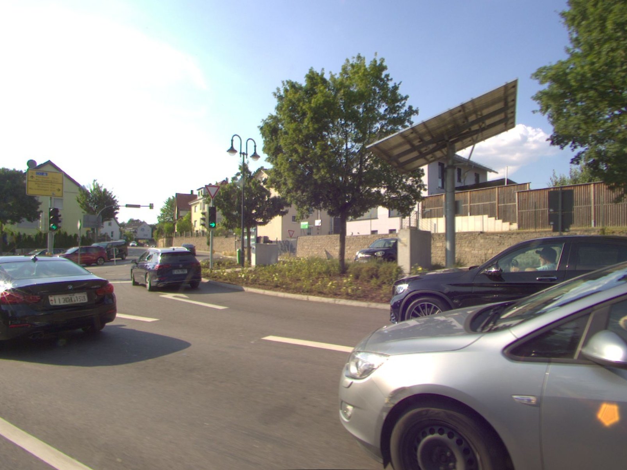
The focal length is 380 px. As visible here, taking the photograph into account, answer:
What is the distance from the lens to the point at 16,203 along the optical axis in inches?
1534

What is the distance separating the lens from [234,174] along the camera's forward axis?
27022mm

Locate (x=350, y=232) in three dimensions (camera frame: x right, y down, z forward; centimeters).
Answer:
(395, -24, 4019)

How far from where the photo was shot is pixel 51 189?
2010 centimetres

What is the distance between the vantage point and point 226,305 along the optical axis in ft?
32.7

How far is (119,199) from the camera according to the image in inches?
2053

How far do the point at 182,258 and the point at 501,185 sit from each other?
26.6m

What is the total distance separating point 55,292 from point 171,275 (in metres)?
7.37

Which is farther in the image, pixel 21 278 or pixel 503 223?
pixel 503 223

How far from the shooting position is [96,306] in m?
6.08

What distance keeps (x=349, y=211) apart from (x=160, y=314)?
8257mm

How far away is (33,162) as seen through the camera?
2388 inches

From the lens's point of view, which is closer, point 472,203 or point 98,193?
point 472,203

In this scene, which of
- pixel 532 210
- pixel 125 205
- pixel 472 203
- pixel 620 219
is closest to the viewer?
pixel 620 219

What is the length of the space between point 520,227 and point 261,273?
1788 centimetres

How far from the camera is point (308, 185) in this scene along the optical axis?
1343cm

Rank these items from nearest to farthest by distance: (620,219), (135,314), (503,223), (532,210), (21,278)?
(21,278), (135,314), (620,219), (532,210), (503,223)

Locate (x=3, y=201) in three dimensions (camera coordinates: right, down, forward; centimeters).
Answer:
(-3041, -313, 3889)

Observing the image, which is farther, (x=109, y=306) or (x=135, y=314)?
(x=135, y=314)

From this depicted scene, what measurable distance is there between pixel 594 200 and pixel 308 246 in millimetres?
23560

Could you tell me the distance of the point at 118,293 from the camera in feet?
21.4

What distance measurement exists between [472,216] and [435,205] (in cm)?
340

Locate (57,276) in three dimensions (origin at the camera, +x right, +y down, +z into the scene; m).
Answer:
(-4.01, 0.63, 6.16)
